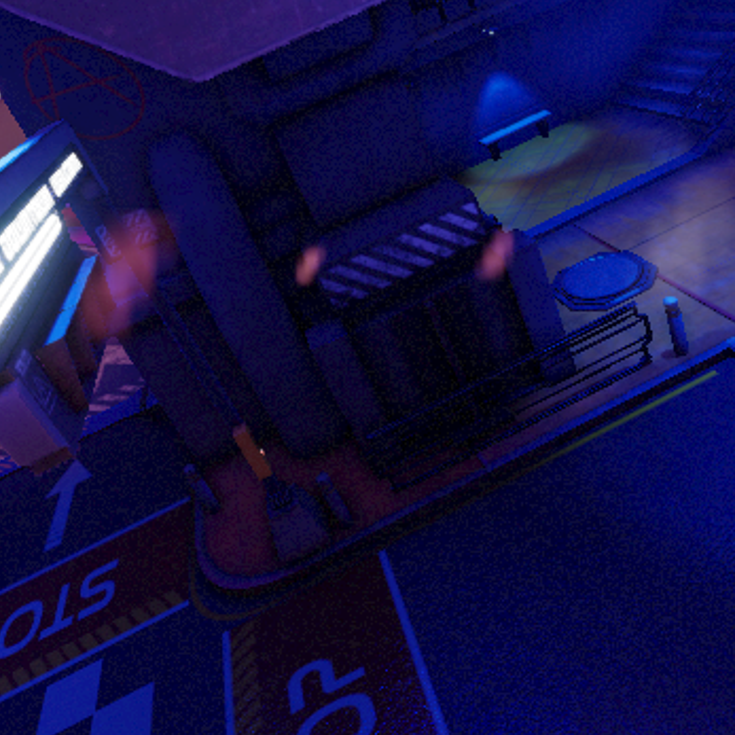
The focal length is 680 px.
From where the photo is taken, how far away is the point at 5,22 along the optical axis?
10.0 meters

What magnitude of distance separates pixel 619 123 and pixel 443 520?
1494 cm

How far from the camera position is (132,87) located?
1088cm

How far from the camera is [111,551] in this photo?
1364cm

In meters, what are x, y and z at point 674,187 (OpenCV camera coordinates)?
(7.50, -4.43, 15.78)

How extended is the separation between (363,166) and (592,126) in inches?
531

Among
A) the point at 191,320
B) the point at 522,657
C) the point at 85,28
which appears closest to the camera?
the point at 85,28

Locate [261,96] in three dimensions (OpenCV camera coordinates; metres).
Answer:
(-1.51, -3.90, 9.24)

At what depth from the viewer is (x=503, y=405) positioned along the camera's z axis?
36.7ft

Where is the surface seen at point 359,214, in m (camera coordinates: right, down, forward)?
(-0.13, -2.51, 10.72)

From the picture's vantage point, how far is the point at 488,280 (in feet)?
36.0

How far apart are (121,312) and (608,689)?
30.2 feet

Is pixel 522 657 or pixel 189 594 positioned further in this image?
pixel 189 594

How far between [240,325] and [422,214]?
3.58m

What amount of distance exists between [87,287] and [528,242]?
719cm

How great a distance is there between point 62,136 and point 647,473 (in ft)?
29.4

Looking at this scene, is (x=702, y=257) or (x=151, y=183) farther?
(x=702, y=257)

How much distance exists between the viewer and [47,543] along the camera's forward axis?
1469 cm

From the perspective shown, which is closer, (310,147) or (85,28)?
(85,28)

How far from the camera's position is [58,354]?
15.5 feet

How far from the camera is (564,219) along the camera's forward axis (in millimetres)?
16372

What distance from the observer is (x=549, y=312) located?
11.4 metres

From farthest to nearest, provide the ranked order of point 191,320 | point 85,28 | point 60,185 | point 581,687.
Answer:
point 191,320 → point 581,687 → point 60,185 → point 85,28
